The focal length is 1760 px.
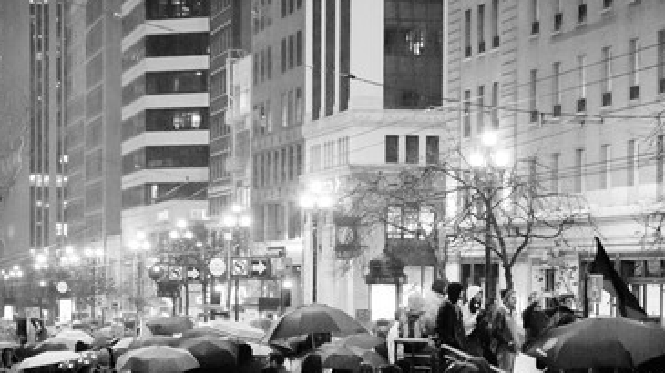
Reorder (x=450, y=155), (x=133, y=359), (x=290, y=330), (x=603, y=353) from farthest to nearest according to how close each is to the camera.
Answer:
1. (x=450, y=155)
2. (x=290, y=330)
3. (x=133, y=359)
4. (x=603, y=353)

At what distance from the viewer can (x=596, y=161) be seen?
61962 millimetres

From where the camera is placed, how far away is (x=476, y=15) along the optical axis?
75545 mm

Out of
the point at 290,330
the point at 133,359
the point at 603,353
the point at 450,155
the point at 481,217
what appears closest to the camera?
the point at 603,353

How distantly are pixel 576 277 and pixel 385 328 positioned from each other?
2831 cm

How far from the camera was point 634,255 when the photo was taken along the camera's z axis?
6088 cm

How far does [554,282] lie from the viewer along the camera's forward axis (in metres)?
66.3

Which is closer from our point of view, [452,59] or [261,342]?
[261,342]

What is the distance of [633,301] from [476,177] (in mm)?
38711

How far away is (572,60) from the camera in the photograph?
63832 millimetres

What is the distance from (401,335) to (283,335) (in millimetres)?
2607

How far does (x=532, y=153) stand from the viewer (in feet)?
221

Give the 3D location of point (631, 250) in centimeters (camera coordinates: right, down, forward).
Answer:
(1039, 222, 6073)

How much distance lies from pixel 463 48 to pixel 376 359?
55.8 meters

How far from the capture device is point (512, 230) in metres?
67.3

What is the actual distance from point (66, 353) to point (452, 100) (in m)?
50.6

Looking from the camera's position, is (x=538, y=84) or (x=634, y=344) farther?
(x=538, y=84)

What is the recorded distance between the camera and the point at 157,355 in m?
20.3

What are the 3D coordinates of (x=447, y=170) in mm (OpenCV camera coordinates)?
(4280, -612, 65443)

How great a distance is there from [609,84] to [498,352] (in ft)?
122

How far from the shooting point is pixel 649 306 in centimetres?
6125

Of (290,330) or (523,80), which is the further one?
(523,80)

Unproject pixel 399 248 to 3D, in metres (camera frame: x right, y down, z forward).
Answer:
(3.03, 2.79, 79.05)
